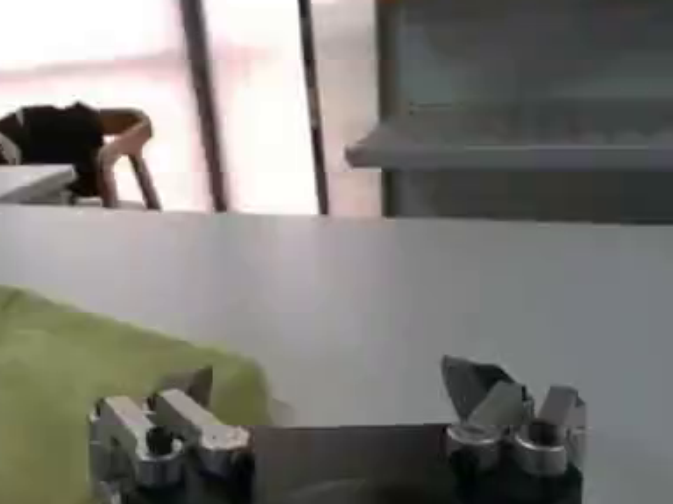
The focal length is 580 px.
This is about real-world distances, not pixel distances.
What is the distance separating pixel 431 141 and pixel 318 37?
71.4 centimetres

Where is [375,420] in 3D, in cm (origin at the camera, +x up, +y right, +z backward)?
(-8.8, 2.0, -30.3)

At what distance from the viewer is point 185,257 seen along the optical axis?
544mm

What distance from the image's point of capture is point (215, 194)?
2.046 metres

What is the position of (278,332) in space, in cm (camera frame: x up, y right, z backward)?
(-5.5, -4.0, -39.7)

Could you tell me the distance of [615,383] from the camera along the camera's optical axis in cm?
31.4

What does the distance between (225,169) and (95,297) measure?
158.0 cm

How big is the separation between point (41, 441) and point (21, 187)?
72.3 centimetres

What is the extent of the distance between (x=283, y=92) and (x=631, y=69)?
38.36 inches

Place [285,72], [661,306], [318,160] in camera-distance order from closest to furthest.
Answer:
[661,306]
[318,160]
[285,72]

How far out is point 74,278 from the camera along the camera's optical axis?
1.701 feet

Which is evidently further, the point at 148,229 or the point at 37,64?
the point at 37,64

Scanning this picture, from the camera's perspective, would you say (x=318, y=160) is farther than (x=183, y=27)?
No

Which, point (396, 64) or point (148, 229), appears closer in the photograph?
point (148, 229)

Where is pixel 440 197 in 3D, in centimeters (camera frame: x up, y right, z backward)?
(13.8, 26.2, -149.2)

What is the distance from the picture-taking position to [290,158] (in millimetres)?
1895

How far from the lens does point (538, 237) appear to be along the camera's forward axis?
0.506 m

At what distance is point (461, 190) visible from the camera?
146.8cm

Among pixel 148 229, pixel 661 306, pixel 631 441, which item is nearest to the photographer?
pixel 631 441

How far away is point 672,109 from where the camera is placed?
1.160m

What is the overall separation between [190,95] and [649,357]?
1.867 m

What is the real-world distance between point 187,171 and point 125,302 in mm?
1706

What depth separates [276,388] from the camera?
338 millimetres
